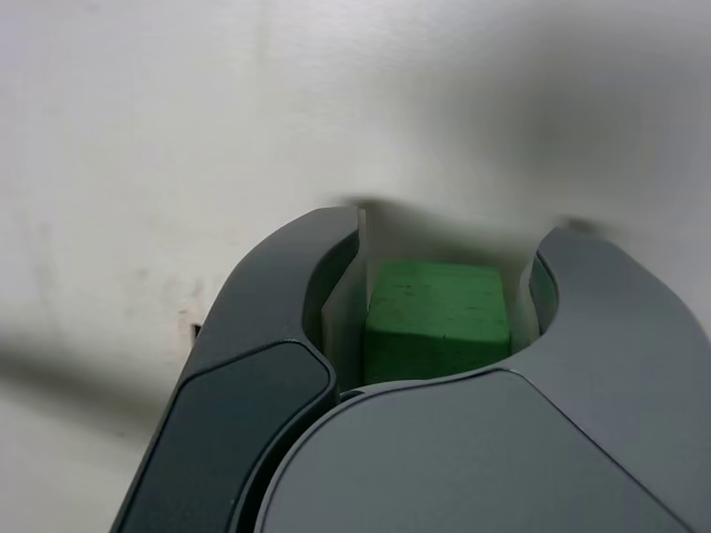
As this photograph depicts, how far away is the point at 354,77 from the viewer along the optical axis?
124mm

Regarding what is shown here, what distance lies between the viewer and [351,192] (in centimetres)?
14.4

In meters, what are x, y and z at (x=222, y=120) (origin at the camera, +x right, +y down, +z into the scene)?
(-0.042, -0.048, 0.140)

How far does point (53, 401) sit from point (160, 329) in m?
0.120

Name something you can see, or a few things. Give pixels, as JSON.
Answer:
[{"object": "green cube", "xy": [437, 320]}]

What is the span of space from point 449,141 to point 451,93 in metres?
0.013

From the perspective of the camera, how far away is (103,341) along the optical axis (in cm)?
22.0

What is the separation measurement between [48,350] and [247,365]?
0.222 meters

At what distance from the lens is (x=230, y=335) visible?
0.079m

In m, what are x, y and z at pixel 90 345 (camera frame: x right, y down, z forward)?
(-0.137, 0.041, 0.225)

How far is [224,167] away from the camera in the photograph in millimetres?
149

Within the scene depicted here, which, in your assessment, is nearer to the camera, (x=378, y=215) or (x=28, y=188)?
(x=378, y=215)

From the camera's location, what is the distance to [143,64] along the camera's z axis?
13.6 cm

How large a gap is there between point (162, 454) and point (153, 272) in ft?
0.455

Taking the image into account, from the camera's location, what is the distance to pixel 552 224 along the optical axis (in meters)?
0.134

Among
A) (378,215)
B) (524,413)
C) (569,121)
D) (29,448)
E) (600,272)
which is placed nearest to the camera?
(524,413)

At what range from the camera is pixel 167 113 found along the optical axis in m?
0.143
